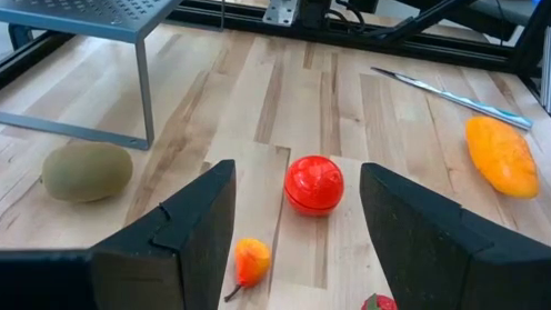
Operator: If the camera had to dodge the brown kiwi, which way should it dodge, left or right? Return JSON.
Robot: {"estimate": "right"}
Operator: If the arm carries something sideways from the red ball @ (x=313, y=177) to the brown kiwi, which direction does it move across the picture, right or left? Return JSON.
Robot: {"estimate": "left"}
